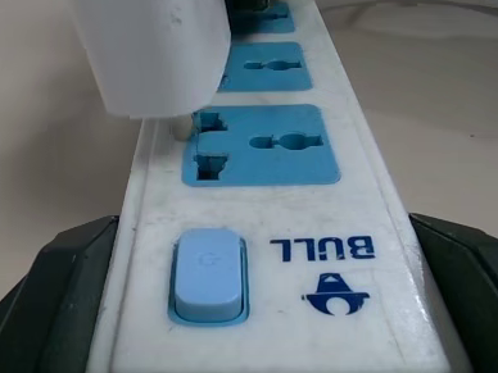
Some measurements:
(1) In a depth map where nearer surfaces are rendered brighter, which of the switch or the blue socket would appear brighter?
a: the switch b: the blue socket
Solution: a
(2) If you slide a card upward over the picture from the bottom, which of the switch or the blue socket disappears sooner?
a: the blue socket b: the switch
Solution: b
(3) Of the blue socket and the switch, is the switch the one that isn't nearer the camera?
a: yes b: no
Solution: b
